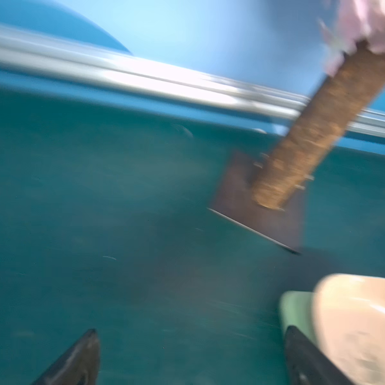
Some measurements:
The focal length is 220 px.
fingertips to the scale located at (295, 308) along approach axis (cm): 11.0
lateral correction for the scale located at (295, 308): right
